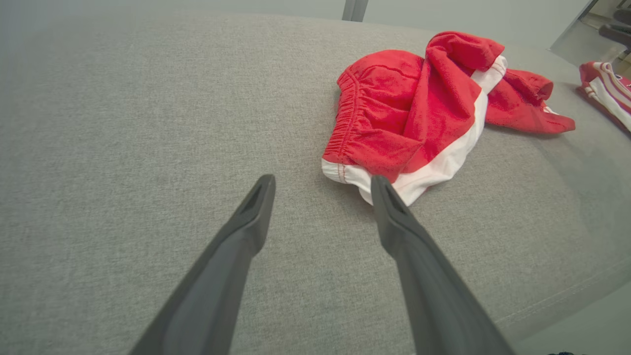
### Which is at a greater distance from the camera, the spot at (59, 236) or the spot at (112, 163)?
The spot at (112, 163).

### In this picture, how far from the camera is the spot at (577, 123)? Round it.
Approx. 33cm.

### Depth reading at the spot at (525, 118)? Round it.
Approx. 26cm.

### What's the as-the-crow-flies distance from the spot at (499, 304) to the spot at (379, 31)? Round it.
Approx. 40cm.

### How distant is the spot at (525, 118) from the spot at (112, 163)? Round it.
Approx. 40cm.

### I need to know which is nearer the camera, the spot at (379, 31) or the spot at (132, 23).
The spot at (132, 23).

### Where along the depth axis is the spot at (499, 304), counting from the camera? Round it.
Approx. 18cm.

